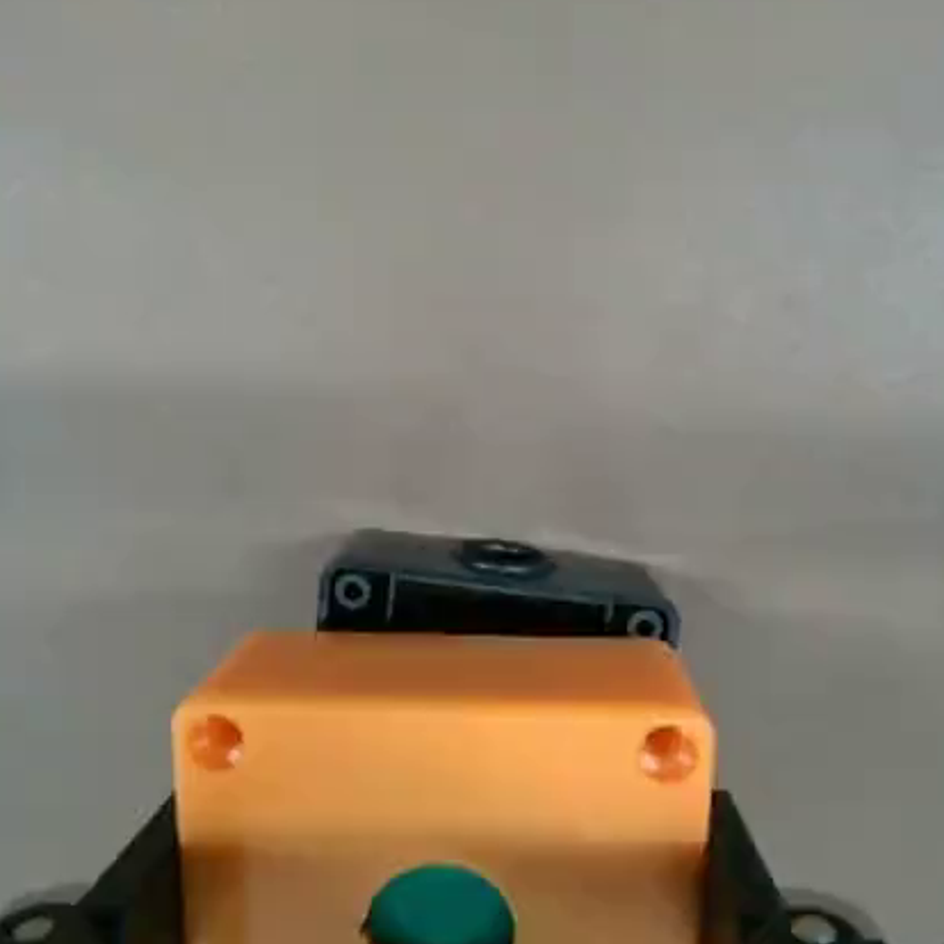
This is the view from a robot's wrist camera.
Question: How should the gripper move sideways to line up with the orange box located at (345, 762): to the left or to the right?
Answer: left

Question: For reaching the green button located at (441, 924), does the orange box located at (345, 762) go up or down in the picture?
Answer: down

